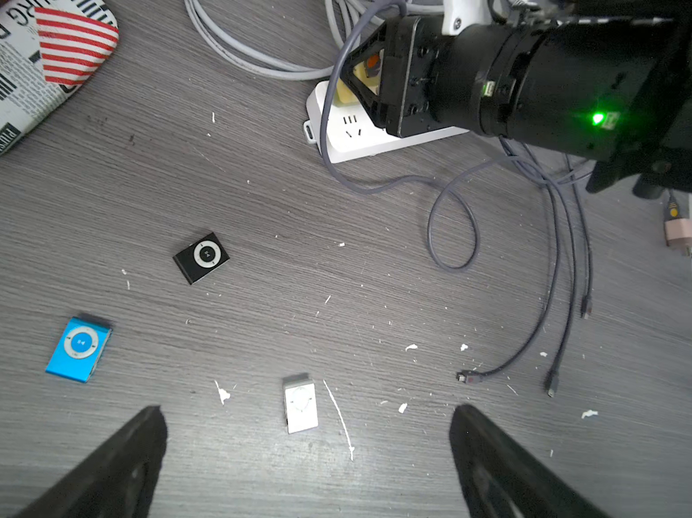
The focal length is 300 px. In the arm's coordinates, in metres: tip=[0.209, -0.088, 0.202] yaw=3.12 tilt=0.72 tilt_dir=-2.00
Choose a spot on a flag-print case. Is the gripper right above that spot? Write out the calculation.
Flag-print case: at (11, 71)
Going straight down, the gripper lands at: (233, 353)
Gap right in the picture ≈ -0.170 m
Gap up in the picture ≈ 0.195 m
Picture right, in the arm's axes = (cos(yaw), sin(yaw)) = (cos(3.12), sin(3.12)) = (-1.000, 0.022)
Picture up, in the arm's axes = (-sin(yaw), cos(yaw)) = (-0.022, -1.000)
Move = gap right × picture right + gap up × picture up = -0.170 × (-1.000, 0.022) + 0.195 × (-0.022, -1.000) = (0.166, -0.199) m
Target = tip + move = (0.209, -0.088) + (0.166, -0.199) = (0.375, -0.287) m
Distance to move = √(0.166² + (-0.199)²) = 0.259 m
Lined up (within 0.02 m)? 0.259 ≥ 0.02, so no
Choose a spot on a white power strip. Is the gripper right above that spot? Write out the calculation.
White power strip: at (355, 139)
Going straight down, the gripper lands at: (233, 353)
Gap right in the picture ≈ 0.109 m
Gap up in the picture ≈ 0.197 m
Picture right, in the arm's axes = (cos(yaw), sin(yaw)) = (cos(3.12), sin(3.12)) = (-1.000, 0.022)
Picture up, in the arm's axes = (-sin(yaw), cos(yaw)) = (-0.022, -1.000)
Move = gap right × picture right + gap up × picture up = 0.109 × (-1.000, 0.022) + 0.197 × (-0.022, -1.000) = (-0.113, -0.195) m
Target = tip + move = (0.209, -0.088) + (-0.113, -0.195) = (0.096, -0.283) m
Distance to move = √((-0.113)² + (-0.195)²) = 0.225 m
Lined up (within 0.02 m)? 0.225 ≥ 0.02, so no
